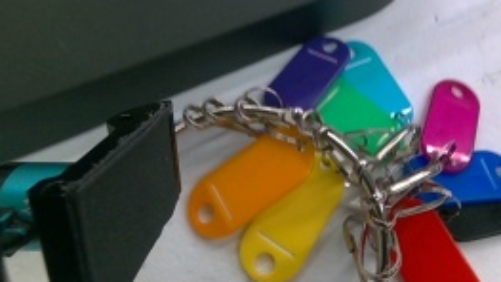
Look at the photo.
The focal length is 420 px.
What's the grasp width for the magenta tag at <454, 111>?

2.1cm.

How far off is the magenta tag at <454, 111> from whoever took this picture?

17.5cm.

